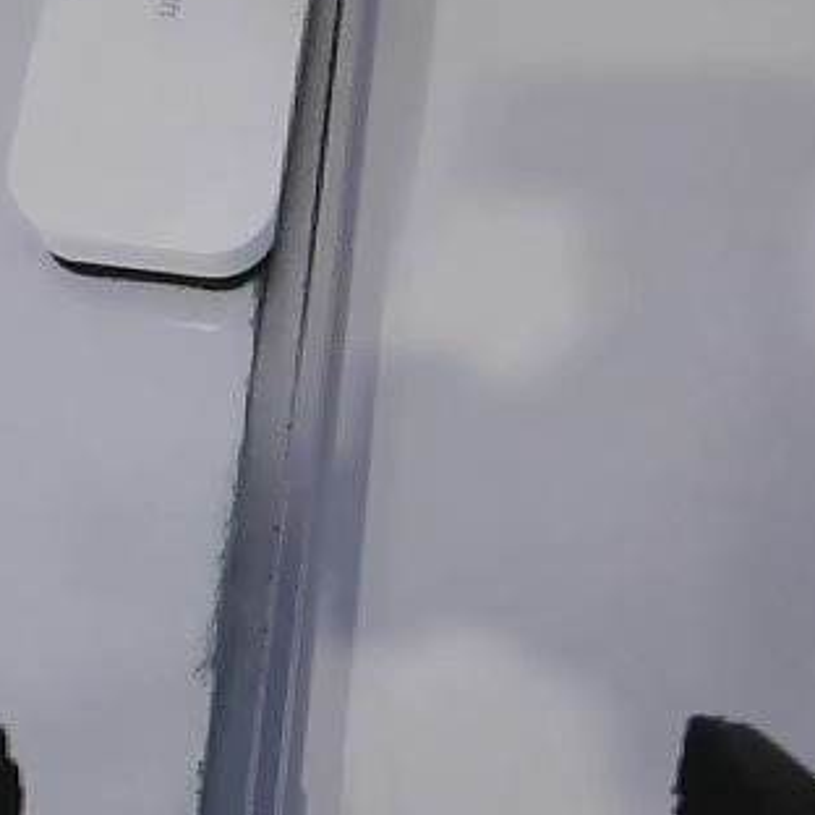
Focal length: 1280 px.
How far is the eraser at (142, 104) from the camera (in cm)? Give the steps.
True size ≈ 6.4 cm
Edges: (24, 87), (287, 125)
Size in pixels = √((287 - 24)² + (125 - 87)²) = 266 px
Distance from the camera = focal length × true size / size in pixels = 1280 × 6.4 / 266 = 30.8 cm
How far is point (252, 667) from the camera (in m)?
0.28
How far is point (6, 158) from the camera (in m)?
0.32
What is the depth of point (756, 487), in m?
0.31
